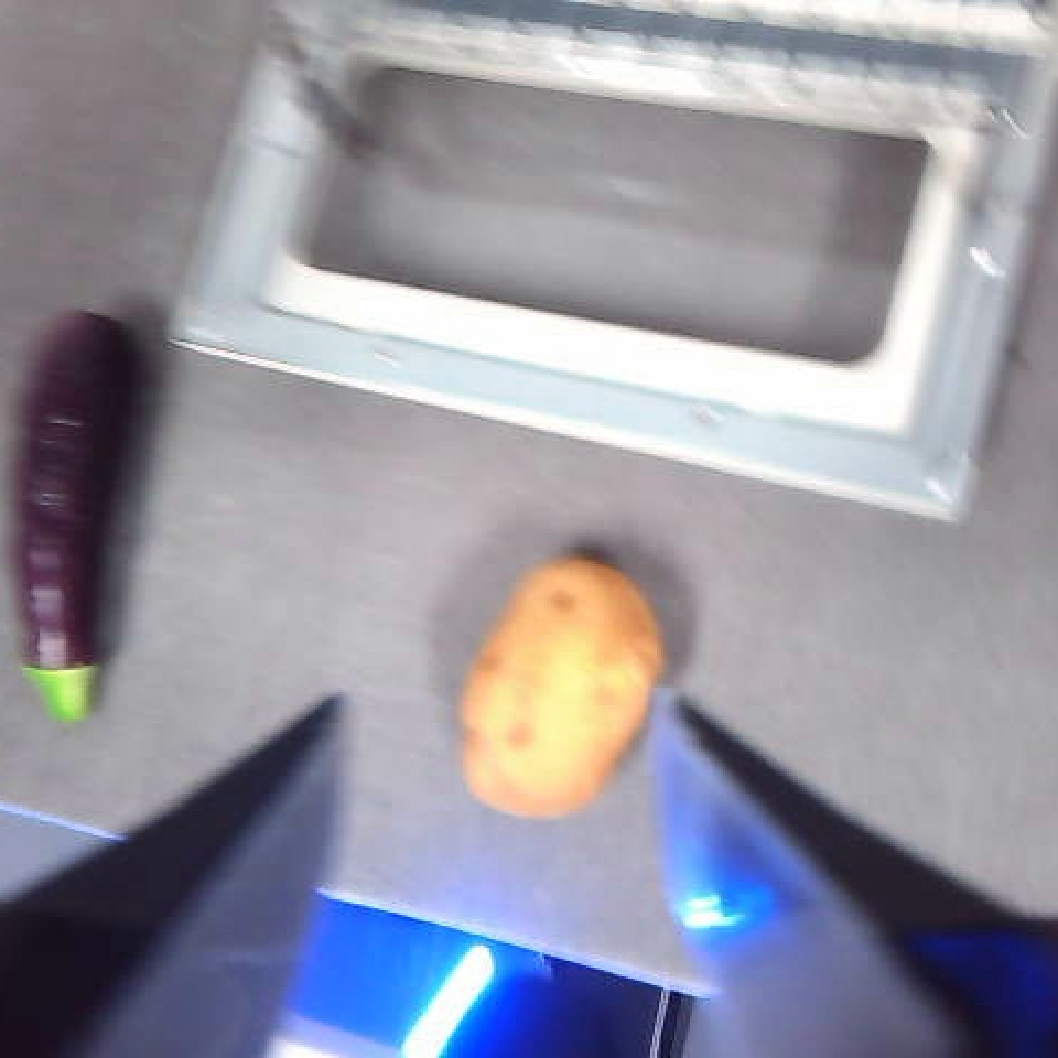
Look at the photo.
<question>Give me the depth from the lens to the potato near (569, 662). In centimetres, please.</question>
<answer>roughly 34.6 centimetres</answer>
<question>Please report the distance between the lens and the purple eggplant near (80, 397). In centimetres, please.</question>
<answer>roughly 40.2 centimetres</answer>
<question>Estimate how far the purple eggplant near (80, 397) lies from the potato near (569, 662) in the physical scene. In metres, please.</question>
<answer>roughly 0.225 metres</answer>
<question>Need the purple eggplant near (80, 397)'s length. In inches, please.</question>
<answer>roughly 6.1 inches</answer>
